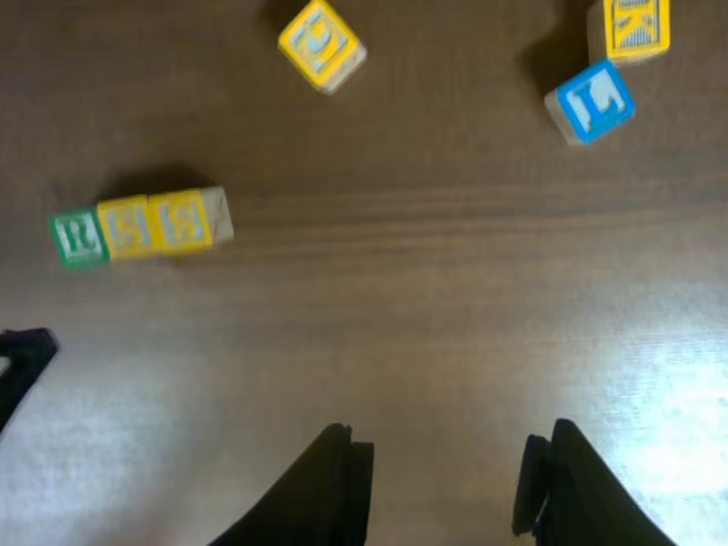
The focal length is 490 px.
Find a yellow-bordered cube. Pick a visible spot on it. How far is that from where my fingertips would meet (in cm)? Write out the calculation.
Where the fingertips would meet: at (416, 452), depth ≈ 9.5 cm
Yellow-bordered cube: at (129, 228), depth ≈ 27.4 cm
Forward = object depth − fingertip depth = 27.4 − 9.5 = 17.9 cm
Right of the fingertips ≈ -16.1 cm
Down from the fingertips ≈ -5.9 cm
Straight-line distance = √(forward² + right² + down²) = √(17.9² + (-16.1)² + (-5.9)²) = 24.8 cm
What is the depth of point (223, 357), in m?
0.324
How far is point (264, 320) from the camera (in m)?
0.316
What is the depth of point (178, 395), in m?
0.333
